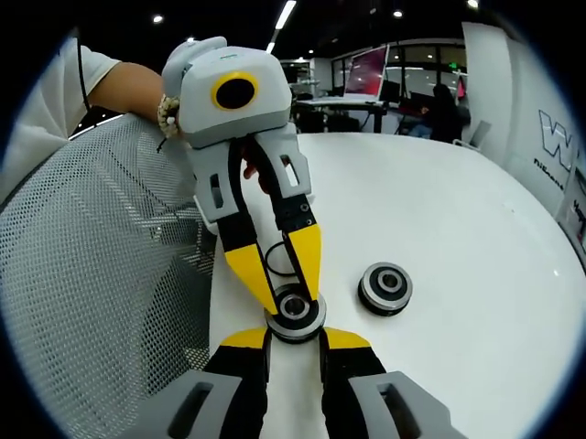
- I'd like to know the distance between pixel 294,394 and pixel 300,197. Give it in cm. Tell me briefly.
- approx 13.0 cm
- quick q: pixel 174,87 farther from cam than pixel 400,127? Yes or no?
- No.
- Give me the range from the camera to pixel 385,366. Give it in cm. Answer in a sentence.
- Its depth is about 9.8 cm.
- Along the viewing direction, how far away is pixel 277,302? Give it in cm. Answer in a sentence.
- I'd estimate 12.4 cm.
